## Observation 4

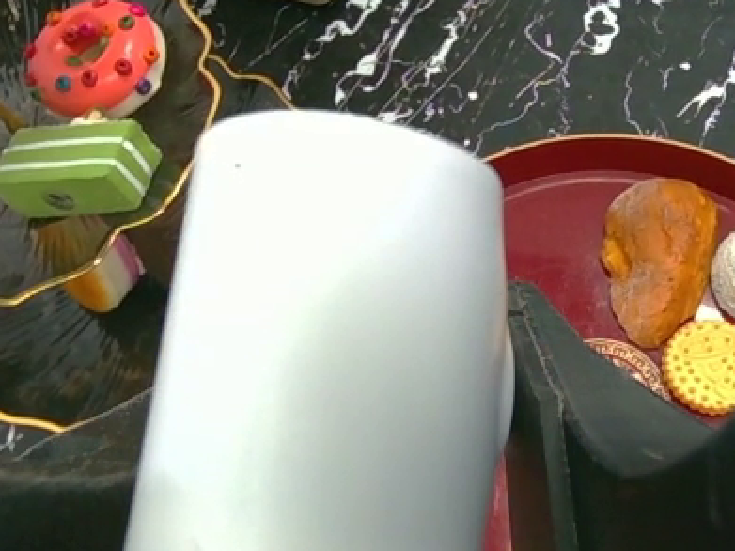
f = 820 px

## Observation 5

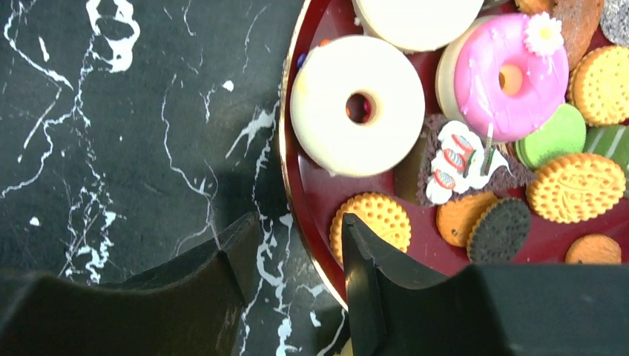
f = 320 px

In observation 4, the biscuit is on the right.
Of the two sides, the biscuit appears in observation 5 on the right.
